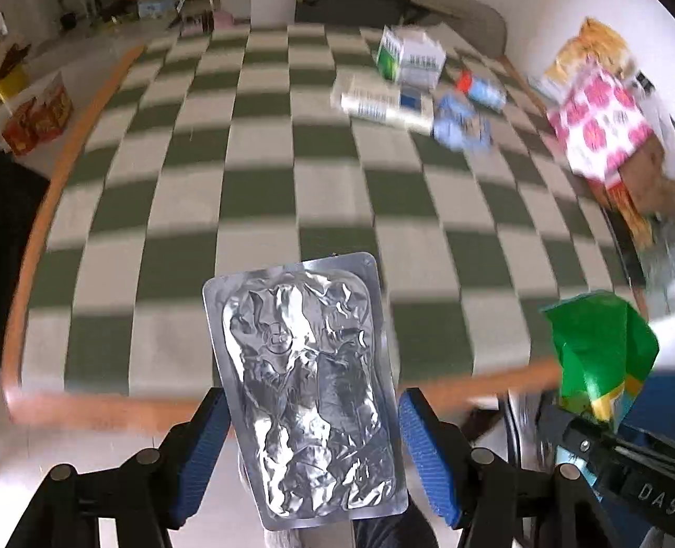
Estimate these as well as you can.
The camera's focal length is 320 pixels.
Is the distance from the camera to the blue wrapper at <460, 124> greater than the distance to the spot at <251, 259>? Reply YES or NO.

YES

What's the depth of the checkered table at <259, 173> in this frame? Measure in millimetres.

316

depth from camera for the green-and-white box at <408, 56>
Measure in millimetres.

398

What distance is there between the blue wrapper at <460, 124> and the green-and-white box at <408, 56>? Measure in millimetres.

145

does the white medicine box at <385, 103> sit further than 700 mm away from the lens
Reply YES or NO.

NO

Need the farther of the spot at <435, 51> and the spot at <64, 387> from the camera.

spot at <435, 51>

From this vantage point, how far off is the spot at <449, 270>? Measure in millimetres.

301

